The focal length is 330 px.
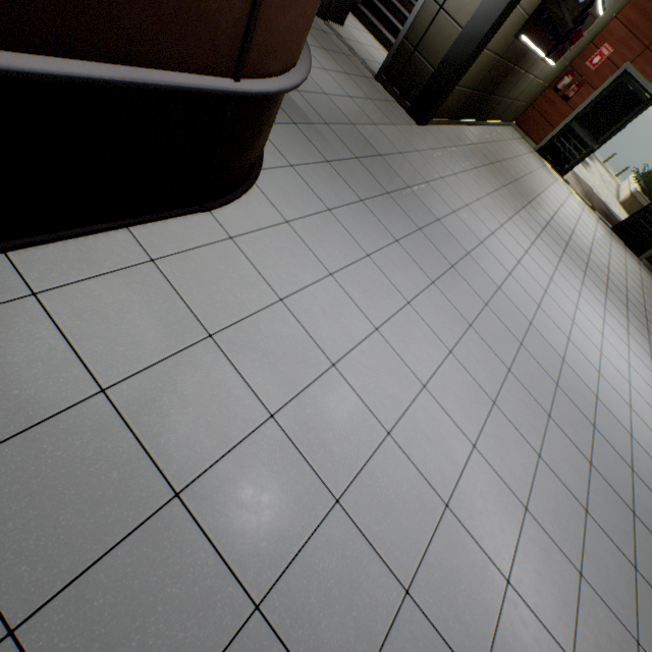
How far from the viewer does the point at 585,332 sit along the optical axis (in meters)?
4.16

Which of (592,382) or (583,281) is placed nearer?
(592,382)

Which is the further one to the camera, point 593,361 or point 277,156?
point 593,361

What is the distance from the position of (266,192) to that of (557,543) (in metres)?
3.08

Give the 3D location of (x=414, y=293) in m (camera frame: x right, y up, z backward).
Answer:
(0.73, 0.27, -2.69)

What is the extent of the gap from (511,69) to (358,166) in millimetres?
4795

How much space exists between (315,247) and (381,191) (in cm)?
140

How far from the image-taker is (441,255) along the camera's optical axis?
3.27m

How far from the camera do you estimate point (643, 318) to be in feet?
19.4

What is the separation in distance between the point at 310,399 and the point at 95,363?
97 cm

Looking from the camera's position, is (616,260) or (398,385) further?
(616,260)

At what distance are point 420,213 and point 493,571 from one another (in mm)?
3080

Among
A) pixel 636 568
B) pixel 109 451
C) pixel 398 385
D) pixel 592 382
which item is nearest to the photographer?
pixel 109 451

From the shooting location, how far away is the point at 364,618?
1344mm

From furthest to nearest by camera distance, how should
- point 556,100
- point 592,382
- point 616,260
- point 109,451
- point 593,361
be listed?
point 556,100
point 616,260
point 593,361
point 592,382
point 109,451

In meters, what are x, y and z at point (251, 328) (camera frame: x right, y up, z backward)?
(-0.41, -0.01, -1.76)

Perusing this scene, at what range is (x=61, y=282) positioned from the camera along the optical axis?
1.41 meters

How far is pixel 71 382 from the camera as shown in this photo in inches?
49.3

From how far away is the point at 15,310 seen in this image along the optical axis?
1279 mm

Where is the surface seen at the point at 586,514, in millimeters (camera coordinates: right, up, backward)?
(1898, -1378, -2377)

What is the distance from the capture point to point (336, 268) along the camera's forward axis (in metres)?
2.37

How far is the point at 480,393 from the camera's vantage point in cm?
247

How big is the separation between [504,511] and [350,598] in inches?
46.8
